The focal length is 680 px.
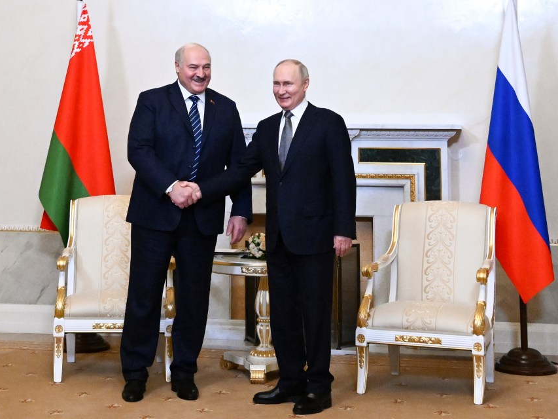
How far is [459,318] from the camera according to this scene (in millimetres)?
3469

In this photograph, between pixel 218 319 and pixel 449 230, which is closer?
pixel 449 230

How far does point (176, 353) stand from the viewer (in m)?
3.57

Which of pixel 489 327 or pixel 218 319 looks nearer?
pixel 489 327

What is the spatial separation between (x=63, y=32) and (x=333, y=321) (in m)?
3.13

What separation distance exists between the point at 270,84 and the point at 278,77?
193cm

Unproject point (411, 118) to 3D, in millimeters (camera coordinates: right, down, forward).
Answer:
(962, -660, 4944)

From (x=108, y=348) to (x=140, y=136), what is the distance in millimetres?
2015

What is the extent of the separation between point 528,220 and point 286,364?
1.85 m

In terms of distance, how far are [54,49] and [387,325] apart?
11.8 ft

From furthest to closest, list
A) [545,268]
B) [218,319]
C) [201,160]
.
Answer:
[218,319] → [545,268] → [201,160]

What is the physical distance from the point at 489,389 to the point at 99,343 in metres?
2.65

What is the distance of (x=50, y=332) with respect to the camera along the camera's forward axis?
5421 mm

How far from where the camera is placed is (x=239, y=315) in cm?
517

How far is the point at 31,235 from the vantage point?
5.51m

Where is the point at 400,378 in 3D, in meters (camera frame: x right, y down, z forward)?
(0.72, 1.00, 4.03)

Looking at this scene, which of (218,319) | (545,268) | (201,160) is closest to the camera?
(201,160)

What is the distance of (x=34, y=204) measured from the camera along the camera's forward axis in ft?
18.1

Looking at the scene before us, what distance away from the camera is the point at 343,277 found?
15.7 ft

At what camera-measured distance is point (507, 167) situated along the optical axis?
4.26 meters

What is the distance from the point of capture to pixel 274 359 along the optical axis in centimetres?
397

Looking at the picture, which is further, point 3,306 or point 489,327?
point 3,306

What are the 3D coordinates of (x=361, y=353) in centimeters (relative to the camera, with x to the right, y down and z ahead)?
(44, 77, 363)
